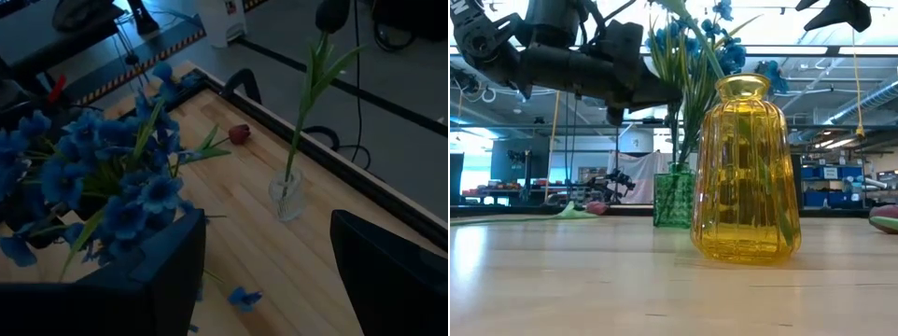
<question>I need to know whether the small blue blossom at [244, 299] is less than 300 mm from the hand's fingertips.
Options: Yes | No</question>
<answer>No</answer>
